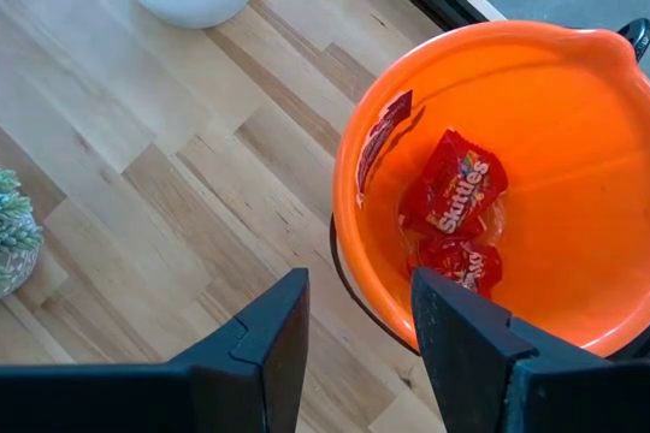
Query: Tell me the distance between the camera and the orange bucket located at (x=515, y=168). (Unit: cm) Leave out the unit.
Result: 28.4
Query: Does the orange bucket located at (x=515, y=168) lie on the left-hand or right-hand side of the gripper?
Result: right
